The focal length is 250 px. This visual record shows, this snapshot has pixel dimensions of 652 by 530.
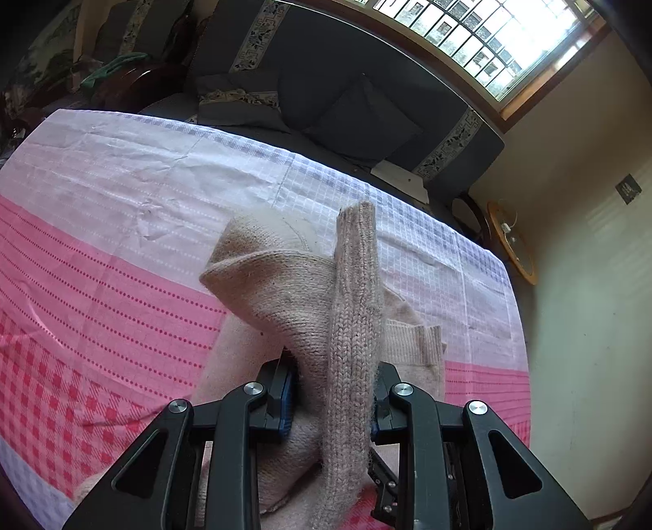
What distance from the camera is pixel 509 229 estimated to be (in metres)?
1.034

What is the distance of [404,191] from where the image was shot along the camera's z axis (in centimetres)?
106.6

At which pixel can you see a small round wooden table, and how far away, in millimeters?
(513, 244), 1048 millimeters

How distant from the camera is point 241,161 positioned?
339 mm

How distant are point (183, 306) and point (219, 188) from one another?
16.8 cm

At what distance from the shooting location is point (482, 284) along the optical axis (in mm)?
511

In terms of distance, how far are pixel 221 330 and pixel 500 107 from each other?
66.24 inches

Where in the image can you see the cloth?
(102,244)

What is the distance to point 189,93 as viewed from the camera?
0.748 metres

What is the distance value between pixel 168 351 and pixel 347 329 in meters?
0.203

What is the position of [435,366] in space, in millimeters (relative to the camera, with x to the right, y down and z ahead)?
(144, 122, 297)

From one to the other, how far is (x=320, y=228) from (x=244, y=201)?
0.113 metres

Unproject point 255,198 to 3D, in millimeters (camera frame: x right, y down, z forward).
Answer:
(-98, -105, 323)

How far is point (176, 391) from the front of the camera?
18.5 centimetres

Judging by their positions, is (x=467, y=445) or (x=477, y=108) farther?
(x=477, y=108)

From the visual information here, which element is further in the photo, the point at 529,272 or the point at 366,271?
the point at 529,272

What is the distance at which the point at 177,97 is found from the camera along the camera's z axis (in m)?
0.708

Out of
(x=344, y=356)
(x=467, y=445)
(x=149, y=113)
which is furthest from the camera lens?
(x=149, y=113)

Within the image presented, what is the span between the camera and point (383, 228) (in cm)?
41.3
